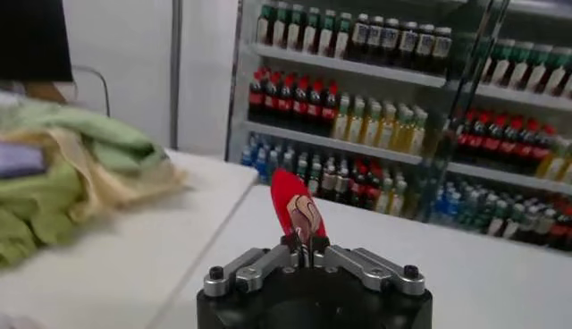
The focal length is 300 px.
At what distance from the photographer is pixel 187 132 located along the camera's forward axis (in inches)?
85.67

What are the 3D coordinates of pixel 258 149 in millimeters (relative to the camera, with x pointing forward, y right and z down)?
(1567, -146, -103)

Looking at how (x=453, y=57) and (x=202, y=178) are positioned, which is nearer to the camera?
(x=202, y=178)

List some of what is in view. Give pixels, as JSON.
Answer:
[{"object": "red cloth", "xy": [297, 208]}]

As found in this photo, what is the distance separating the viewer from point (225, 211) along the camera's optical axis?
1.877 ft

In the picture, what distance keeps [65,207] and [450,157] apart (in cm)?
132.6

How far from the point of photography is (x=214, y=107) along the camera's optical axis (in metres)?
2.095

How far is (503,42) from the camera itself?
1.237 meters

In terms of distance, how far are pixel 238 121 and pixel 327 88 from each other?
46.5 cm

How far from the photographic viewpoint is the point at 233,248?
1.562 feet

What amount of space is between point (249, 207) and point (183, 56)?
1763 millimetres

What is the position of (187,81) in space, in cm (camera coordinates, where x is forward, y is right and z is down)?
(205.6, -69.3, -61.0)

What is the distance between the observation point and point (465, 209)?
143.4 centimetres

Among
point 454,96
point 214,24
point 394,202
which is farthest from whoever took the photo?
point 214,24

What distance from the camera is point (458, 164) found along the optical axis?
4.390 feet

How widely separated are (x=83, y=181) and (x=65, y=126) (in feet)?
0.356

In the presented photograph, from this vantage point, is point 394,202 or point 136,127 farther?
point 136,127

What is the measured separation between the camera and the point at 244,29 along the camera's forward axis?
128.6cm
